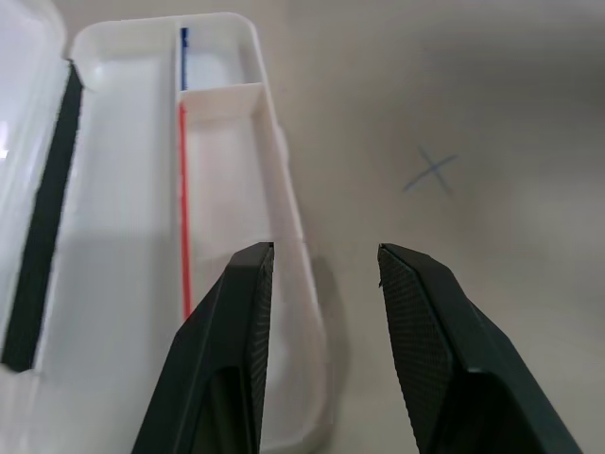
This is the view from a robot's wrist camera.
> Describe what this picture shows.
A robot gripper's two dark fingers are above a pale surface, beside an open white plastic container with compartments.
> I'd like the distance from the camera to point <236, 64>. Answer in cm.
about 18.7 centimeters
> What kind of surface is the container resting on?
It is resting on a plain, pale greyish-beige surface.
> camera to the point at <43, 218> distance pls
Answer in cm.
about 13.3 centimeters
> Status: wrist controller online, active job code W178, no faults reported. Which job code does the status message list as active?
The active job code is W178.
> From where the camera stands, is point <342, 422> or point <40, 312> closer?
point <342, 422>
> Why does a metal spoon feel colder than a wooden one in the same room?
Metal conducts heat away from your hand faster than wood does, so it feels colder even at the same temperature.
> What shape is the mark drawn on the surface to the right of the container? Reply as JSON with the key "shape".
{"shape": "cross"}
